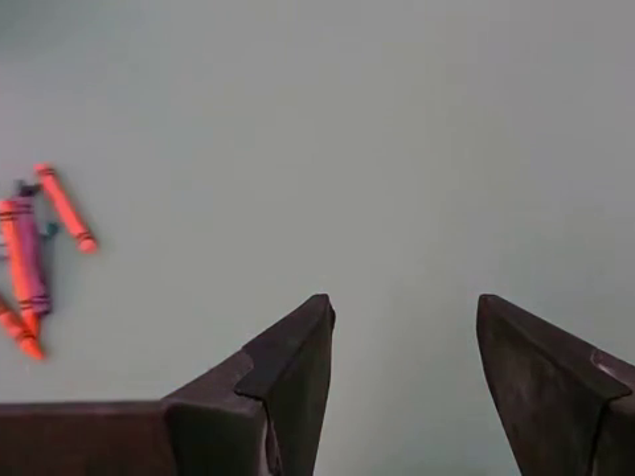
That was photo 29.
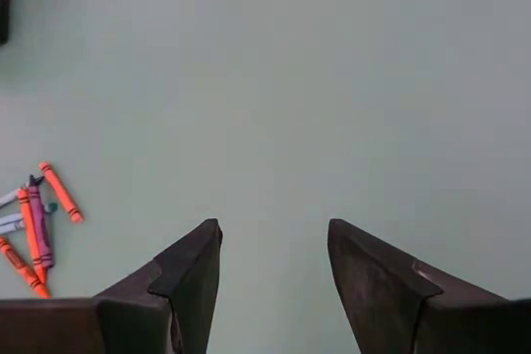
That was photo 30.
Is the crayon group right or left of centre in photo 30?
left
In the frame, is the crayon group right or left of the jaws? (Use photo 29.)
left
